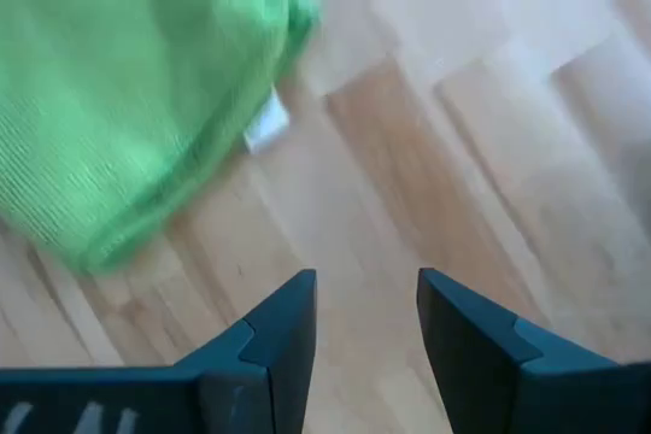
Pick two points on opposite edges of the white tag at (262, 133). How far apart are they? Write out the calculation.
Actual size ~ 2.6 cm
Edge pixels: (250, 152), (283, 104)
Apparent size = sqrt((283 - 250)**2 + (152 - 104)**2) = 58 px
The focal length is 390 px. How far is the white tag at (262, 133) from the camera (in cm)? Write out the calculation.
Depth = focal length * actual size / apparent size = 390 * 2.6 / 58 = 17.5 cm
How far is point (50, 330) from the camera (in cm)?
16.9
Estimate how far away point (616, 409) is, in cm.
4.1
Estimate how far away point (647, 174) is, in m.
0.17
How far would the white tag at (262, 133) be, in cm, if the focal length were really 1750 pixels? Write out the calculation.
Depth = focal length * actual size / apparent size = 1750 * 2.6 / 58 = 78.4 cm
